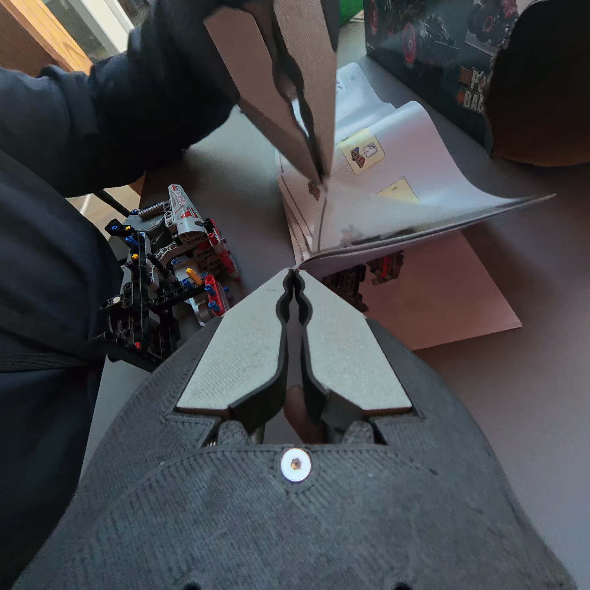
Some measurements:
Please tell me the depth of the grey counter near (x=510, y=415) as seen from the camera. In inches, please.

Approx. 5.1 inches.

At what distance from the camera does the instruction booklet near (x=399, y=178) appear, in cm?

Approx. 20.1 centimetres.

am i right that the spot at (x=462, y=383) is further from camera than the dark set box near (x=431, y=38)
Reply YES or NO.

NO.

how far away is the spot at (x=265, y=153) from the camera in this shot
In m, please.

Approx. 0.308 metres.

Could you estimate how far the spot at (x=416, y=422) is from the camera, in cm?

Approx. 6.2 centimetres.

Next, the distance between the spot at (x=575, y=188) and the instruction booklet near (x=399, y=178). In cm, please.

Approx. 11.4 centimetres.

